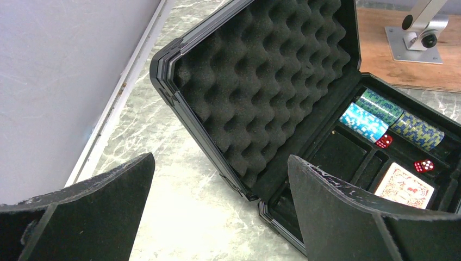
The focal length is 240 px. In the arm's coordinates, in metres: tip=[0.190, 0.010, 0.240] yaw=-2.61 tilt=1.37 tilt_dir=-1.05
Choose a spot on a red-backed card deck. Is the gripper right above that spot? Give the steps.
Red-backed card deck: at (402, 187)
Where the gripper would land: (218, 214)
Gap right in the picture ≈ 0.275 m
Gap up in the picture ≈ 0.036 m
Picture right, in the arm's axes = (cos(yaw), sin(yaw)) = (cos(-2.61), sin(-2.61)) = (-0.862, -0.507)
Picture up, in the arm's axes = (-sin(yaw), cos(yaw)) = (0.507, -0.862)
Move = gap right * picture right + gap up * picture up = 0.275 * (-0.862, -0.507) + 0.036 * (0.507, -0.862) = (-0.219, -0.170) m
Goal = tip + move = (0.190, 0.010) + (-0.219, -0.170) = (-0.029, -0.160) m
Distance to move = sqrt((-0.219)^2 + (-0.170)^2) = 0.277 m
Lined up (within 0.02 m)? 0.277 >= 0.02, so no
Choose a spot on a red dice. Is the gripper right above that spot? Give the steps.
Red dice: at (423, 165)
Where the gripper would land: (218, 214)
Gap right in the picture ≈ 0.321 m
Gap up in the picture ≈ 0.072 m
Picture right, in the arm's axes = (cos(yaw), sin(yaw)) = (cos(-2.61), sin(-2.61)) = (-0.862, -0.507)
Picture up, in the arm's axes = (-sin(yaw), cos(yaw)) = (0.507, -0.862)
Move = gap right * picture right + gap up * picture up = 0.321 * (-0.862, -0.507) + 0.072 * (0.507, -0.862) = (-0.240, -0.225) m
Goal = tip + move = (0.190, 0.010) + (-0.240, -0.225) = (-0.050, -0.215) m
Distance to move = sqrt((-0.240)^2 + (-0.225)^2) = 0.329 m
Lined up (within 0.02 m)? 0.329 >= 0.02, so no
